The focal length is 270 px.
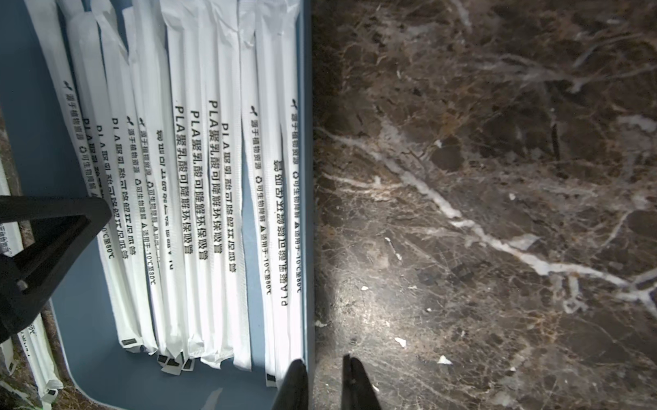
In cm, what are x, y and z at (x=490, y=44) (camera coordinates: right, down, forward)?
(7.9, -7.3, 13.8)

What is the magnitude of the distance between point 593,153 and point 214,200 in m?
0.208

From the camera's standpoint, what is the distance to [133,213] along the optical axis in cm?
19.0

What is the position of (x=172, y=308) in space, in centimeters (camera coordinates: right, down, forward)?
(-11.7, 7.3, 20.0)

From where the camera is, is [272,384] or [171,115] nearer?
[171,115]

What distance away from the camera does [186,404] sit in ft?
0.623

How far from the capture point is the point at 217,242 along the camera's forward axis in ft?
0.592

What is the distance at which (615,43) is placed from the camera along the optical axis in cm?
12.8

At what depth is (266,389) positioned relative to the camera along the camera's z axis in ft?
0.655

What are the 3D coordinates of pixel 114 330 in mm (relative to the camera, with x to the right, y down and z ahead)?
(-172, 94, 211)

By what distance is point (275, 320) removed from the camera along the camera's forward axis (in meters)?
0.186

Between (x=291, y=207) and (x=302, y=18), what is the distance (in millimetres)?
92

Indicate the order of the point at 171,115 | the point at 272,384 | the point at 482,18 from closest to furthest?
the point at 482,18, the point at 171,115, the point at 272,384

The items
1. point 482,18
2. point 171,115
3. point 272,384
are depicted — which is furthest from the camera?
point 272,384

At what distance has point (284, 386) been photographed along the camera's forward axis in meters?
0.075

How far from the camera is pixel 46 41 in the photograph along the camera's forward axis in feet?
0.533

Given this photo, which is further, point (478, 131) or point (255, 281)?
point (255, 281)

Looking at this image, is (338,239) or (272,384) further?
(272,384)

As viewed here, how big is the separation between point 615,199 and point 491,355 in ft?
0.336

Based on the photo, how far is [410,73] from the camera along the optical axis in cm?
14.7

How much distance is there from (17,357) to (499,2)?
49.3 centimetres

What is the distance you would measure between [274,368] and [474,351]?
0.135 metres

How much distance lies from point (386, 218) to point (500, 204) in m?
0.061
